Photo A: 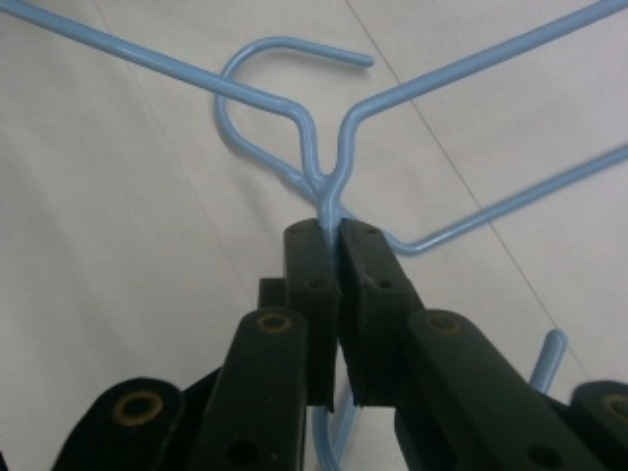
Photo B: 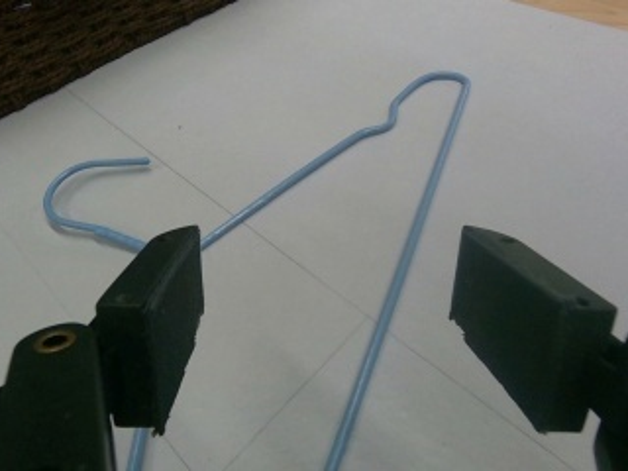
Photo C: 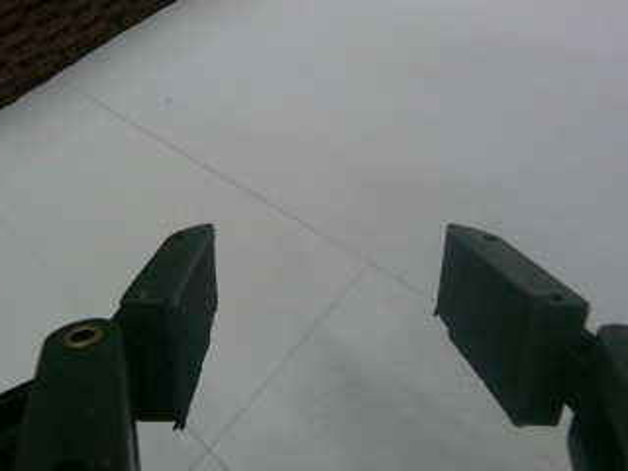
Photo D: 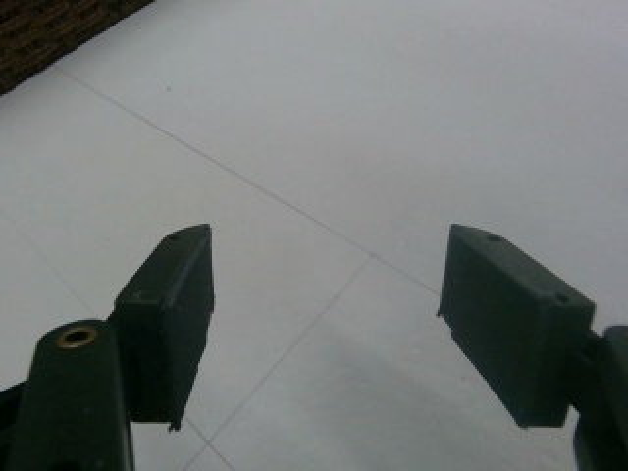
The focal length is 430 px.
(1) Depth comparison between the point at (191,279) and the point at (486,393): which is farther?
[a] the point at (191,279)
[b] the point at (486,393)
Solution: b
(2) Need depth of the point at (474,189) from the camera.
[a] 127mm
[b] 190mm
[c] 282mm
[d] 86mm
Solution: b
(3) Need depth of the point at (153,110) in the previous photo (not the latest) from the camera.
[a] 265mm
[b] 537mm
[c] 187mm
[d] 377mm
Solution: a
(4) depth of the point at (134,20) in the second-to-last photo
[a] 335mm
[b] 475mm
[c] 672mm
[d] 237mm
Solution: a
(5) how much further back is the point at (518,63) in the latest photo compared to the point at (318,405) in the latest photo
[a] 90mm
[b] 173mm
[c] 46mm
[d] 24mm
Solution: a
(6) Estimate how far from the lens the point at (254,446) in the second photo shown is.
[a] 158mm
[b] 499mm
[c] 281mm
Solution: a
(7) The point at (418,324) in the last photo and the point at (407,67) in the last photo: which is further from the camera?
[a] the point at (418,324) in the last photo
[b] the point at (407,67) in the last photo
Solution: b
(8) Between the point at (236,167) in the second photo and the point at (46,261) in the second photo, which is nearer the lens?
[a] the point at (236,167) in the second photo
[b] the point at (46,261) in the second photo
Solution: b
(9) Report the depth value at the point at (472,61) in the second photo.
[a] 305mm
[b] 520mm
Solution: a
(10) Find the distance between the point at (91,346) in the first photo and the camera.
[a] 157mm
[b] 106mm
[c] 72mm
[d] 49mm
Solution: a
